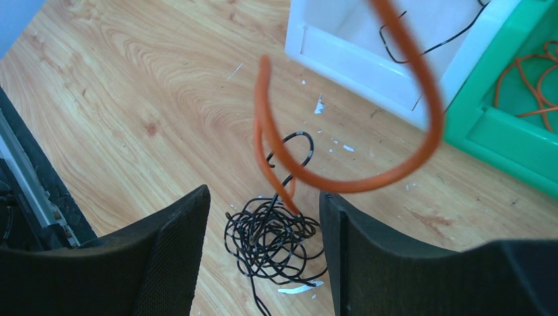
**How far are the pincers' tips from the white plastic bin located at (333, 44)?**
0.112 metres

